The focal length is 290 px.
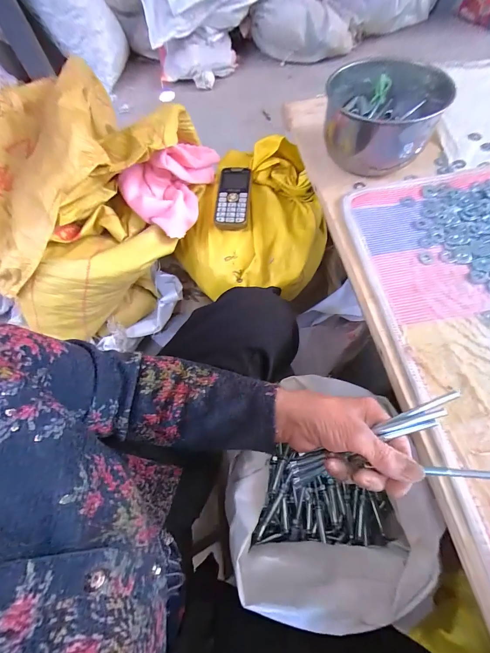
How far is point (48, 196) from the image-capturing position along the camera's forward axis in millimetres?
388

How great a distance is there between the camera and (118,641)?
0.19 meters

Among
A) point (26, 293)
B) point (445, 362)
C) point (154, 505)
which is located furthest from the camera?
point (26, 293)

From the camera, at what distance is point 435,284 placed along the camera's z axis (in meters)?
0.36

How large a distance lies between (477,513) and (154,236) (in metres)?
0.52

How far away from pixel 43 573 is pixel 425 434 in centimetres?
32.3

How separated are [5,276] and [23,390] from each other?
32.2 cm

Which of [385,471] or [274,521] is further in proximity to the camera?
[274,521]

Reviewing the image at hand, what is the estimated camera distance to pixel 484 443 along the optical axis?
0.28 metres

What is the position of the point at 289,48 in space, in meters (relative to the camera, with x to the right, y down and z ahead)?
(0.241, -1.513, 1.589)

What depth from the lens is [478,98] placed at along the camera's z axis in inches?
20.43

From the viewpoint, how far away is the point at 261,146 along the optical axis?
52.7 cm

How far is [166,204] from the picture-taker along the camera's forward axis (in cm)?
46.3

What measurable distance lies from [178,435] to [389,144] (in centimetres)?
47.2

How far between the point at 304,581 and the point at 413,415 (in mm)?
245

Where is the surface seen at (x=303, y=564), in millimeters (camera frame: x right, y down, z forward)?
(70, 285, 350)

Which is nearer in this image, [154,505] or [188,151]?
[154,505]

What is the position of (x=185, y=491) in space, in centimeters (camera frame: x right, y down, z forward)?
(-8.2, 22.6, 40.1)

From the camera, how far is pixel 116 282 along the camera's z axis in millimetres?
466

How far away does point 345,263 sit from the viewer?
0.39 metres

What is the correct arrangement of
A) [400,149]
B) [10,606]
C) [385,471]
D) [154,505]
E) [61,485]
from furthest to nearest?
[400,149] > [154,505] > [385,471] > [61,485] > [10,606]

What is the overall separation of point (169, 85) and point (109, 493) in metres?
1.80

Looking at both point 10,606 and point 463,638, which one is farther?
point 463,638
